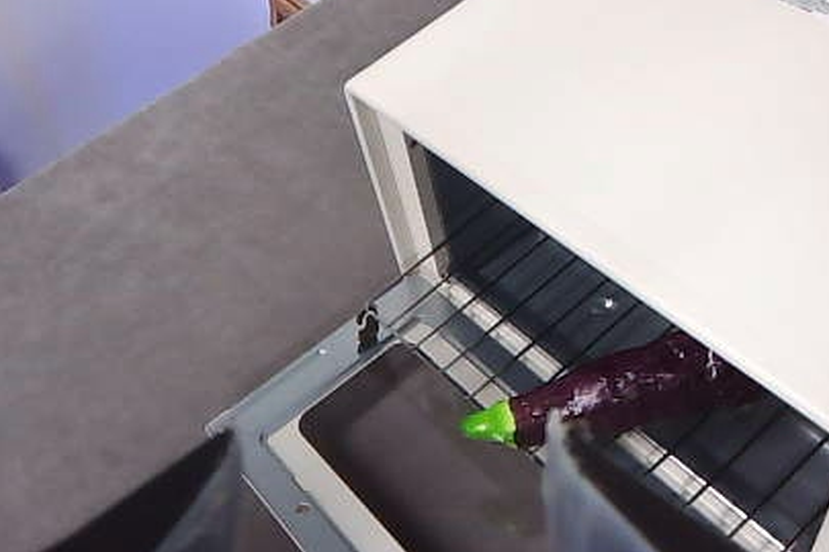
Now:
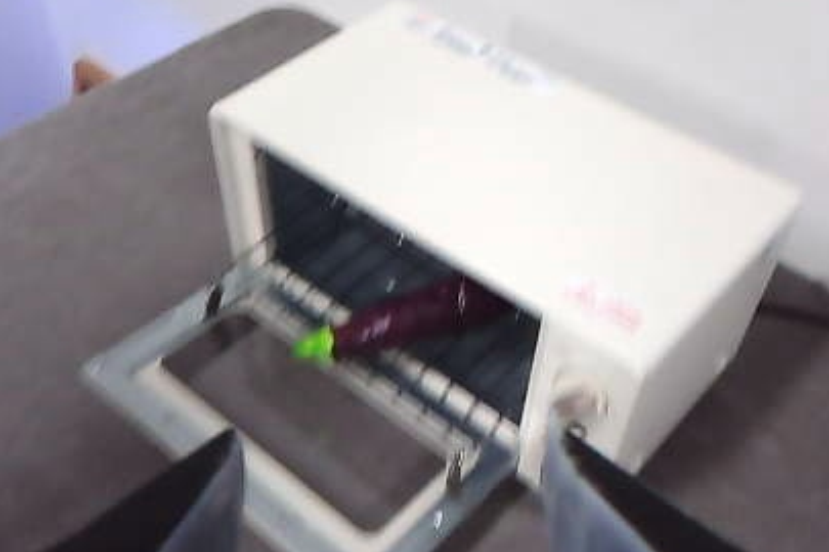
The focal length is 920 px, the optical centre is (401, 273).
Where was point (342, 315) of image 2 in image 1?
[540, 365]
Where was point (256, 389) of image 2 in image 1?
[428, 449]
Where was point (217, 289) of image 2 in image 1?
[372, 319]
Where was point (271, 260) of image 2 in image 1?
[445, 278]
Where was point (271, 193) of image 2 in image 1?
[435, 191]
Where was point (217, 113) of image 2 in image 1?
[350, 96]
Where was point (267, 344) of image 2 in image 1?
[443, 384]
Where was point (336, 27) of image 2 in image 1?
out of view
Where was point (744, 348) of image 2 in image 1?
out of view
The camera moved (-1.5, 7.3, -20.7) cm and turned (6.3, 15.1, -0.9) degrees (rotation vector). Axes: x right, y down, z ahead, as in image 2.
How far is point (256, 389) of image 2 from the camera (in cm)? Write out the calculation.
Same point in image 1: (428, 449)
Lens distortion: small
Corrected for the turn = (428, 449) rotated by (-6.3, -15.1, 0.9) degrees = (175, 562)
Disparity in y = 562 - 389 = 173 px
Pixels from centre = 562 - 273 = 289 px
Depth = (focal length · move down - pixels from centre · move ahead) / disparity = (920 · 7.3 - 289 · (-20.7)) / 173 = (6716 - (-5982.3)) / 173 = 12698.3 / 173 = 73.4 cm
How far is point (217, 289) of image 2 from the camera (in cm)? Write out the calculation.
Same point in image 1: (372, 319)
Lens distortion: small
Corrected for the turn = (372, 319) rotated by (-6.3, -15.1, 0.9) degrees = (118, 424)
Disparity in y = 424 - 289 = 135 px
Pixels from centre = 424 - 273 = 151 px
Depth = (focal length · move down - pixels from centre · move ahead) / disparity = (920 · 7.3 - 151 · (-20.7)) / 135 = (6716 - (-3125.7)) / 135 = 9841.7 / 135 = 72.9 cm
